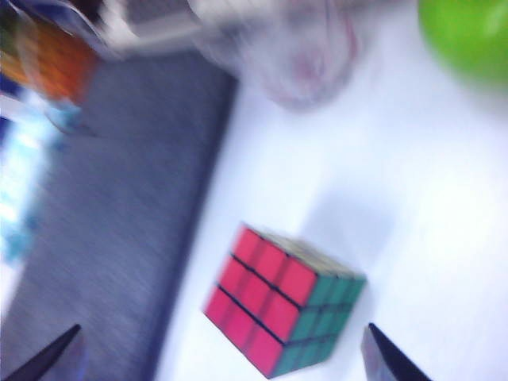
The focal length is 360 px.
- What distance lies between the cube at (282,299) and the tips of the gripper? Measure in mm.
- 93 millimetres
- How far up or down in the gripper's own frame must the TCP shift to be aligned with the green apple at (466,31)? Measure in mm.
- up by 58 millimetres
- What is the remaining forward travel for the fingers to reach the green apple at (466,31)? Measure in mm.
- 112 millimetres
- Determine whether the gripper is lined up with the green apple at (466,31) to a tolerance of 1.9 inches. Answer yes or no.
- no
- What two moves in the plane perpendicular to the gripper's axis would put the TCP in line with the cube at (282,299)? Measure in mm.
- right by 20 millimetres; down by 63 millimetres
